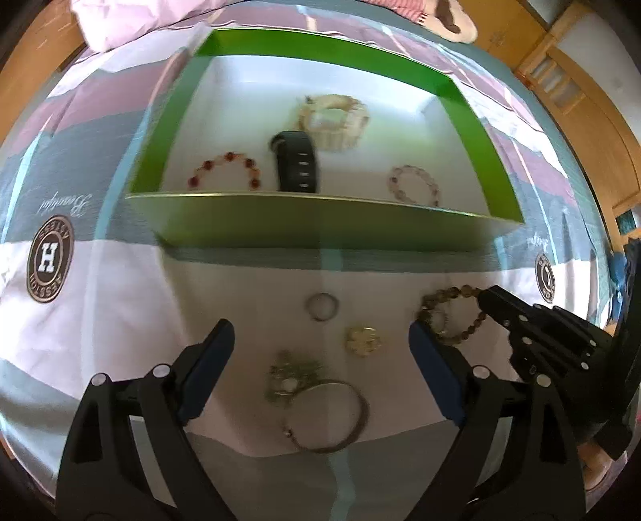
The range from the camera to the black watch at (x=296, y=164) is 5.5 inches.
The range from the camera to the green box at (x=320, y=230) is 5.8 inches.
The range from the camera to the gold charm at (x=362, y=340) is 6.6 inches.
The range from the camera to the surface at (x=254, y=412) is 5.3 inches.
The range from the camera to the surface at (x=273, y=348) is 6.0 inches.
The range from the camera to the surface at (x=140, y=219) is 6.0 inches.
